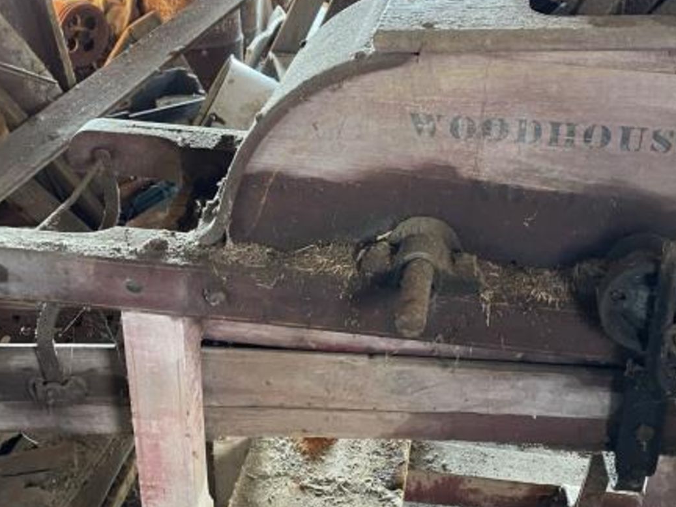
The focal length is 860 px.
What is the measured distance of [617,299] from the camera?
1.00 m

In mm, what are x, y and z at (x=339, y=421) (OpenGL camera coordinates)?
(5, -244, -1284)

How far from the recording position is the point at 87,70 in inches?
162

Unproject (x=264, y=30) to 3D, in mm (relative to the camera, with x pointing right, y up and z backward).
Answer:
(-412, 1261, -4825)

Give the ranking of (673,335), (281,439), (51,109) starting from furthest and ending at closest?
(51,109) → (281,439) → (673,335)

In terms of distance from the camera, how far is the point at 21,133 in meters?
2.59

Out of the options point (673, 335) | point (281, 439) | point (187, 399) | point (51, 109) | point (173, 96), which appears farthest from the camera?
point (173, 96)

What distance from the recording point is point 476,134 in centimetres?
101

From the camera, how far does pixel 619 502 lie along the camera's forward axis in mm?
1720

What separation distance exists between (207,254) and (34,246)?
0.22m

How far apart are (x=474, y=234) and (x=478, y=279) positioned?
6cm

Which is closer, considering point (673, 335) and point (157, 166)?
point (673, 335)

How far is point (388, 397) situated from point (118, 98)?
69.6 inches

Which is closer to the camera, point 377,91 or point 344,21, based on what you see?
point 377,91

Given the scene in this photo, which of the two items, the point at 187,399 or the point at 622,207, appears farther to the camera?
the point at 187,399

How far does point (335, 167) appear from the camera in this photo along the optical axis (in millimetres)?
1072

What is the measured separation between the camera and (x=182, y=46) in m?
2.93

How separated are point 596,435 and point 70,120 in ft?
6.40

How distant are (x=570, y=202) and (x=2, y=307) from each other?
1470mm

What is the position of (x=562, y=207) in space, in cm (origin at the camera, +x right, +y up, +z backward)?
(28, 6, -105)

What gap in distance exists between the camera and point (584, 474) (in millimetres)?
1791

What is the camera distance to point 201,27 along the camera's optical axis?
3014 mm

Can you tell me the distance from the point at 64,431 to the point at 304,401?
401mm
